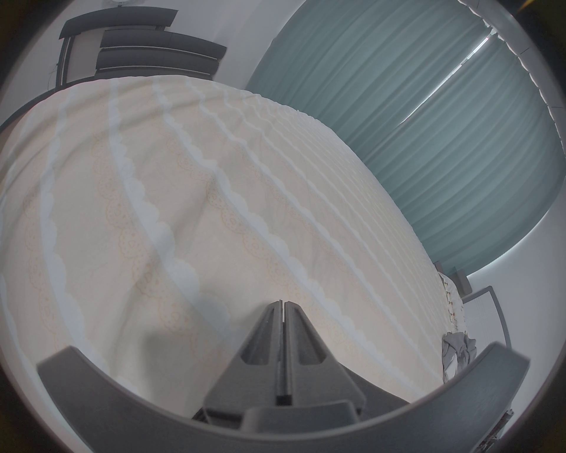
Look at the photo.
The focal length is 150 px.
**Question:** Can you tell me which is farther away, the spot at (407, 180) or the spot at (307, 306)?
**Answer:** Of the spot at (407, 180) and the spot at (307, 306), the camera is farther from the spot at (407, 180).

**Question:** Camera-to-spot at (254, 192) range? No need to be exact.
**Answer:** The spot at (254, 192) sits 162 millimetres from the camera.

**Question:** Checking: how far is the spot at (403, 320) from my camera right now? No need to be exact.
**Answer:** The distance from the camera to the spot at (403, 320) is 208 millimetres.

